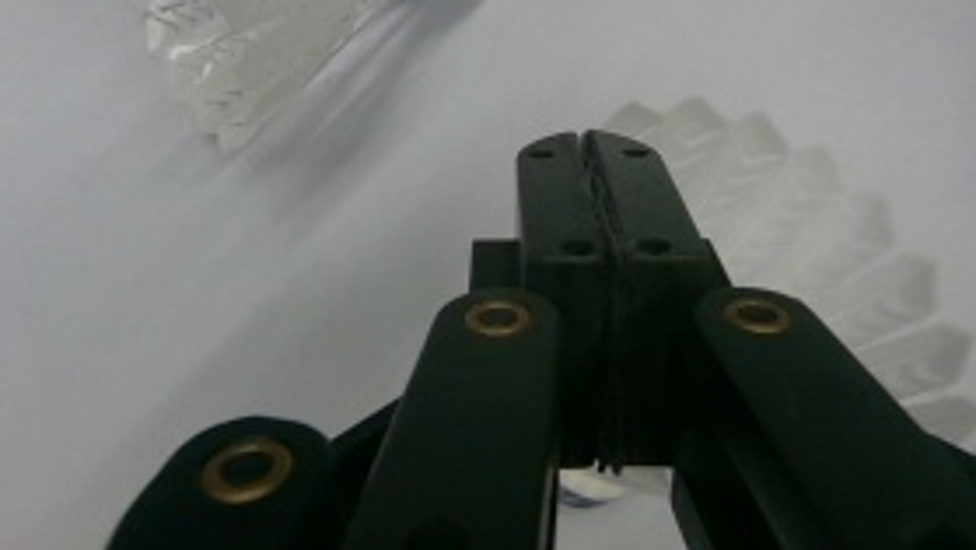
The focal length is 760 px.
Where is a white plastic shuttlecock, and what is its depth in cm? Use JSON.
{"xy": [799, 232], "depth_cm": 18.9}
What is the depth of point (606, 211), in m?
0.101
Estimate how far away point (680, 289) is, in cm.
8.7
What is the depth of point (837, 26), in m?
0.207
